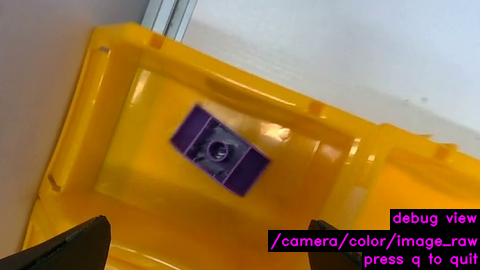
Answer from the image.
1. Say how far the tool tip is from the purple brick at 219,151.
About 8.4 centimeters.
